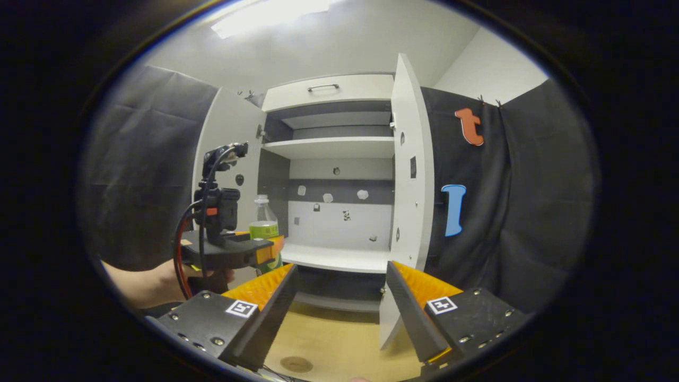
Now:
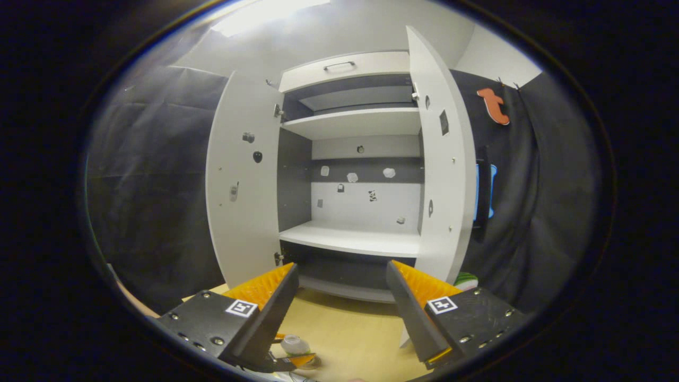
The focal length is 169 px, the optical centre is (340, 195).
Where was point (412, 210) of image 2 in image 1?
[383, 228]
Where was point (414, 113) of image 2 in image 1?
[389, 142]
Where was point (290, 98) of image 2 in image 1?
[273, 118]
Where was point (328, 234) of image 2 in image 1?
[303, 251]
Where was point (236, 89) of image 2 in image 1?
[222, 109]
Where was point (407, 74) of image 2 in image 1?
[388, 101]
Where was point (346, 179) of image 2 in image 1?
[322, 199]
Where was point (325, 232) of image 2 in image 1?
[301, 249]
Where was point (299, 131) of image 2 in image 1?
[279, 151]
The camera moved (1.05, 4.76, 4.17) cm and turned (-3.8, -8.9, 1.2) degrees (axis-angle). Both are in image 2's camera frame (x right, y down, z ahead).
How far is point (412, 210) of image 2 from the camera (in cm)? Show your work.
In image 1: (383, 228)
Lens distortion: small
Without the rotation = (383, 228) rotated by (3.8, 8.9, -1.2) degrees = (412, 217)
Shift in y = 217 - 210 = 7 px, too small to triangulate
Depth ≈ 66.7 cm
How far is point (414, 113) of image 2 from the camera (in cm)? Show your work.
In image 1: (389, 142)
Lens distortion: too large to triangulate
Depth ≈ 41.0 cm
